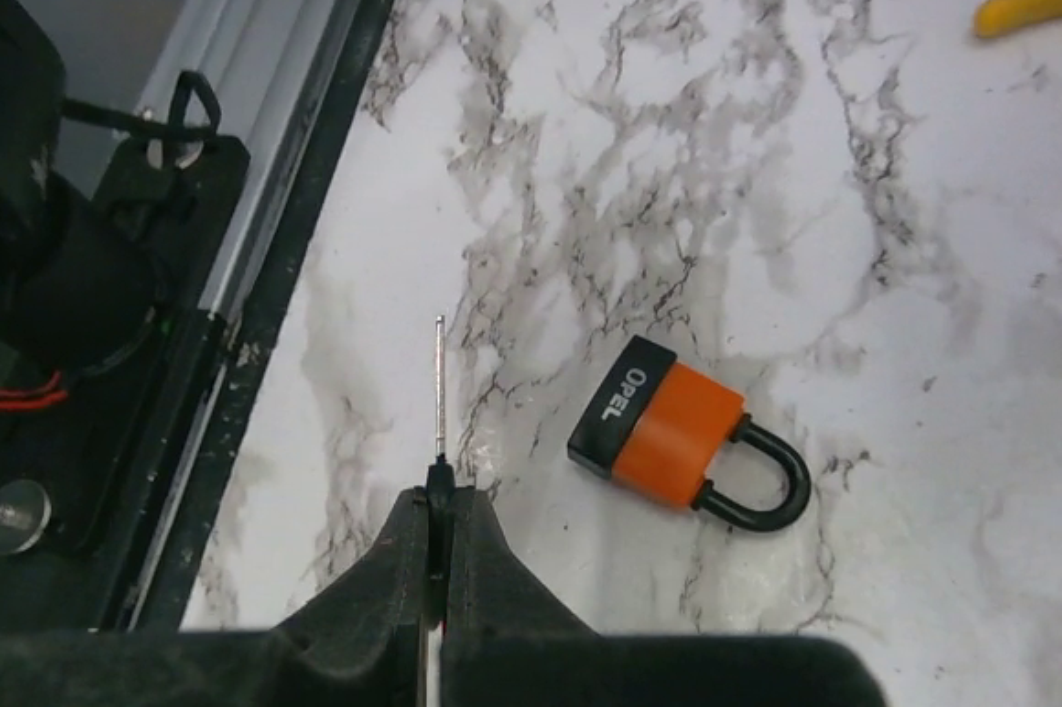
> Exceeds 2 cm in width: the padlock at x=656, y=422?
yes
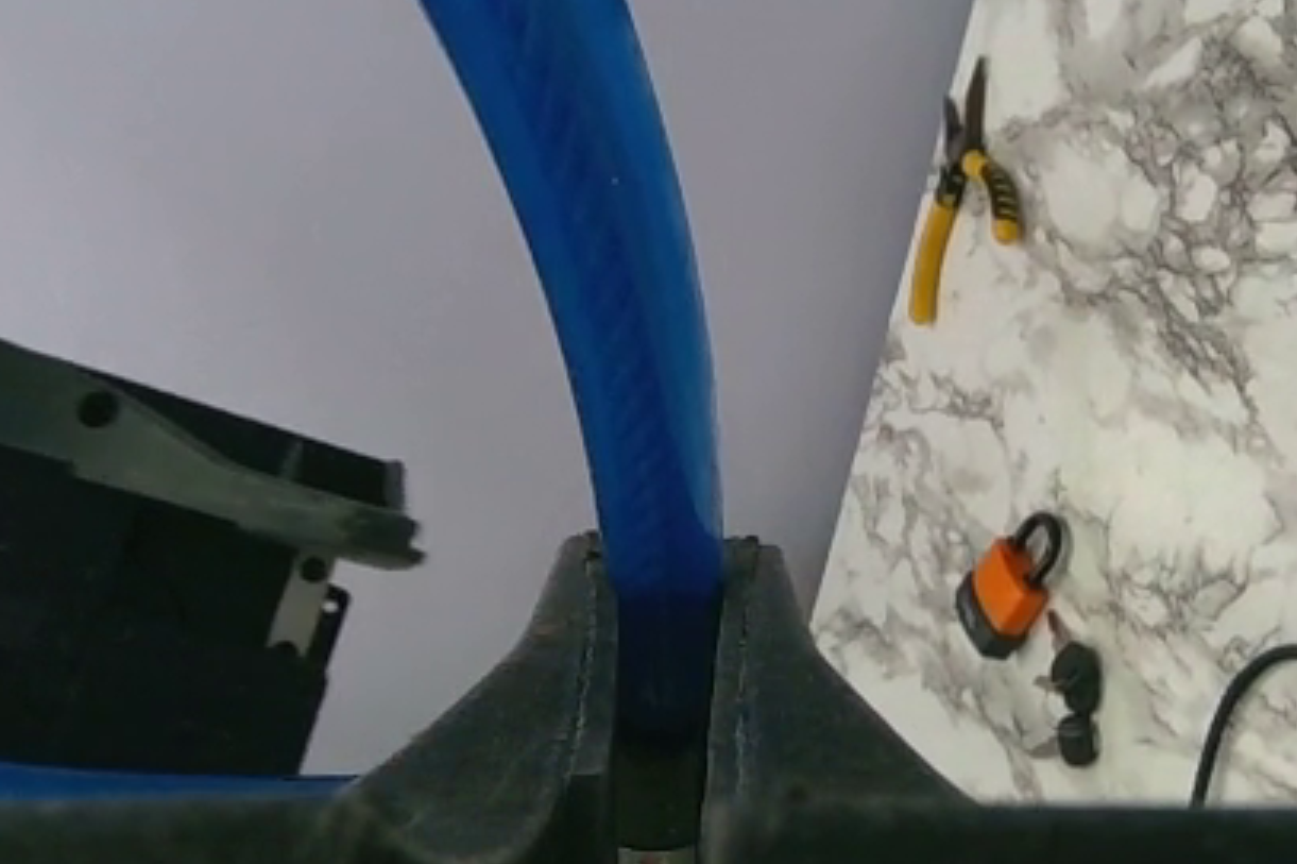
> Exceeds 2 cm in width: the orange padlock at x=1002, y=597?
yes
